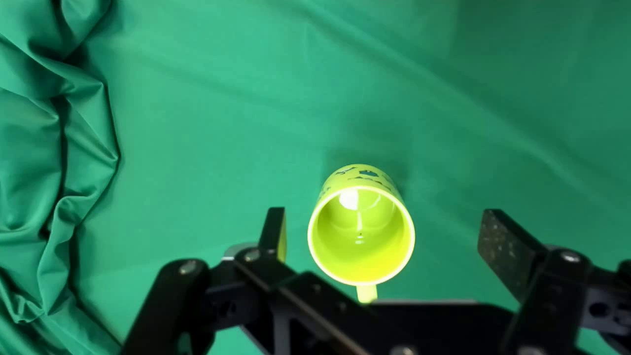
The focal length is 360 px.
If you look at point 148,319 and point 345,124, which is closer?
point 148,319

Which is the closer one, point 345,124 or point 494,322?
point 494,322

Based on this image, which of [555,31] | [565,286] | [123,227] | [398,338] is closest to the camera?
[398,338]

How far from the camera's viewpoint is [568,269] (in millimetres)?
108

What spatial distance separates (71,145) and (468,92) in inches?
16.37

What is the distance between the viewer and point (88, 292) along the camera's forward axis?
1.442 ft

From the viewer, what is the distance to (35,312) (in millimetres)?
436

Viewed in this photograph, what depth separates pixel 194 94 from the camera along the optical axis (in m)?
0.371

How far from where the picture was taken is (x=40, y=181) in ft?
1.270

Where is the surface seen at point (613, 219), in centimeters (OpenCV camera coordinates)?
(29.2, 3.9, 35.8)

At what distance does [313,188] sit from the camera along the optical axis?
0.381 m

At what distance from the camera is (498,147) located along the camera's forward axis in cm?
35.3

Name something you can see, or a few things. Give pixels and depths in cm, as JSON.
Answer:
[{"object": "mug", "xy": [361, 236], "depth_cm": 36.9}]

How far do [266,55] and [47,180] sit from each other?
27.2 centimetres

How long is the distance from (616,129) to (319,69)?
0.933ft

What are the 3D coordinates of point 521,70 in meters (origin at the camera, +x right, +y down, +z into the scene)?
(0.189, -0.101, 0.336)

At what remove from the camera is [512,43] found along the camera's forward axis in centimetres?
33.1

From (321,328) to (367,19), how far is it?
1.047 ft
